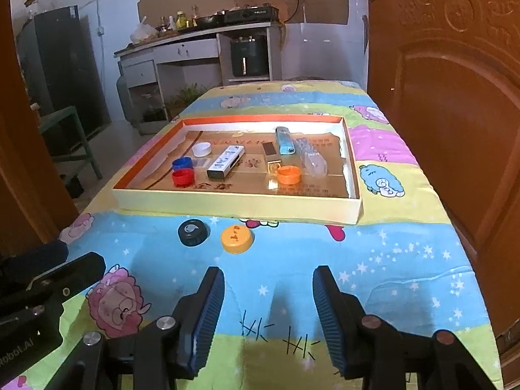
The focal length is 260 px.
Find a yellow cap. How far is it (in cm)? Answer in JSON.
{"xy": [237, 239], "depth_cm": 24.3}
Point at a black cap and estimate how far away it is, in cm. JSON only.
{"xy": [193, 233], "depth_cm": 25.2}
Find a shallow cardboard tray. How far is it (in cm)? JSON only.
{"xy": [237, 205], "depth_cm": 26.6}
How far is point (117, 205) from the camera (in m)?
0.315
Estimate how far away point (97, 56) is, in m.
1.952
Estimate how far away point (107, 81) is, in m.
2.151
